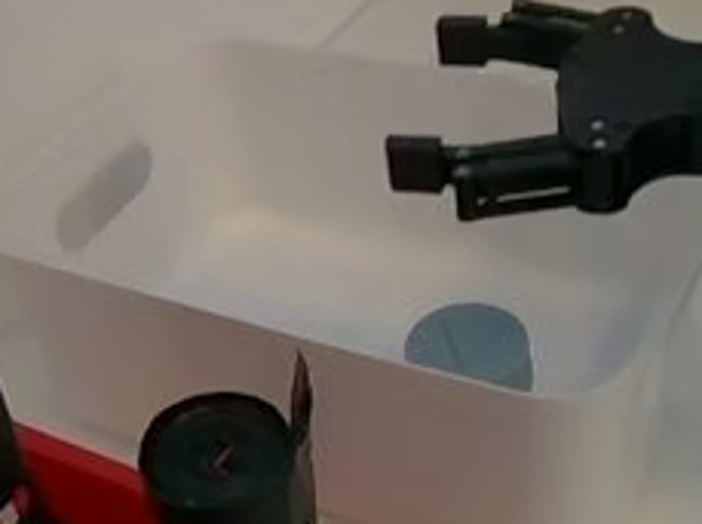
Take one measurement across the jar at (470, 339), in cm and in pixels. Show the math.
True size ≈ 4.8 cm
Endpoints: (415, 326), (531, 354)
Apparent size = √((531 - 415)² + (354 - 326)²) = 119 px
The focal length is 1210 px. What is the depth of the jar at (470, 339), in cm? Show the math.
Depth = focal length · true size / apparent size = 1210 · 4.8 / 119 = 48.8 cm
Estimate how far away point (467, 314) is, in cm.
48.9
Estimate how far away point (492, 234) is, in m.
0.62
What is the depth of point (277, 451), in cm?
33.4
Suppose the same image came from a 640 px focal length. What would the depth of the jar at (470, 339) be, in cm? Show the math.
Depth = focal length · true size / apparent size = 640 · 4.8 / 119 = 25.8 cm
